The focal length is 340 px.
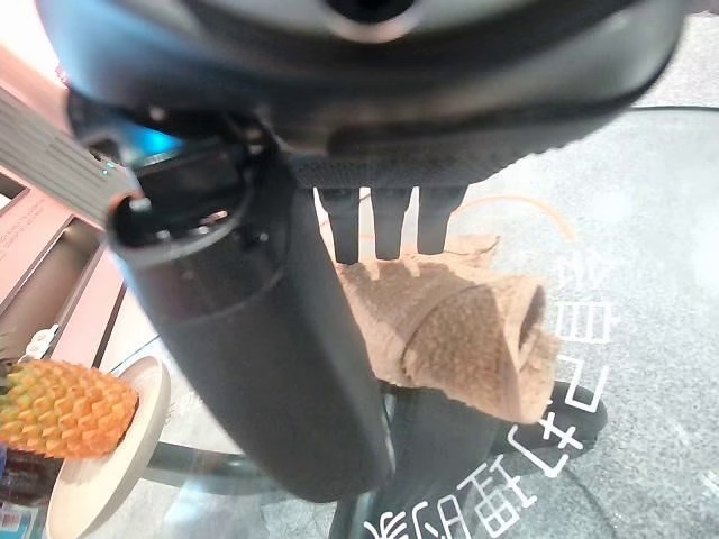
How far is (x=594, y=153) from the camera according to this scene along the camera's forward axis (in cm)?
61.8

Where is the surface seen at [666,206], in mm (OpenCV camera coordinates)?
(446, -108, 492)

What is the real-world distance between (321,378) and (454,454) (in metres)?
0.17

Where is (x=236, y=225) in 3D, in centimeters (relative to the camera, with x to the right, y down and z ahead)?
(-2.4, -1.1, 6.6)

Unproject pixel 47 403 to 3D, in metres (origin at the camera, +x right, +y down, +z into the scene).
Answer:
(-0.319, 0.126, 0.342)

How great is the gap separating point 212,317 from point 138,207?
0.03m

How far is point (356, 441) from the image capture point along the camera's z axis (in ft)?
0.37

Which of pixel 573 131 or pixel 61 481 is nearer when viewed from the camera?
pixel 573 131

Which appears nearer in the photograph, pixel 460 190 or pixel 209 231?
pixel 209 231

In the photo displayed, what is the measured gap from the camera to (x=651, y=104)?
1.956ft

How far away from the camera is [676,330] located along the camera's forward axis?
0.41 meters

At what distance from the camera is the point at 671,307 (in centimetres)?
42.3

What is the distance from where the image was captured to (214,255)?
6.6 cm

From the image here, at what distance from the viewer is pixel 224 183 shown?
0.07 m

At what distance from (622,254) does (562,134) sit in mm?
558

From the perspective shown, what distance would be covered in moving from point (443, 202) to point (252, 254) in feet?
0.18

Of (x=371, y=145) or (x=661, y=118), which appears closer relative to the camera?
(x=371, y=145)

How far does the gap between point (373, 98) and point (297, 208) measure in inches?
1.19

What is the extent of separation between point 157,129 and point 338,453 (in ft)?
0.34

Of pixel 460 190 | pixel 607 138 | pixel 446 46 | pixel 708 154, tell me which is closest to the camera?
pixel 446 46

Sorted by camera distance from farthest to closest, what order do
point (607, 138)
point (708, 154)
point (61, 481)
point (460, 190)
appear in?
point (607, 138) > point (708, 154) > point (61, 481) > point (460, 190)

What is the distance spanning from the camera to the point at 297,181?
73 mm

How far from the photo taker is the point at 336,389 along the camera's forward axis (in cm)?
9.6
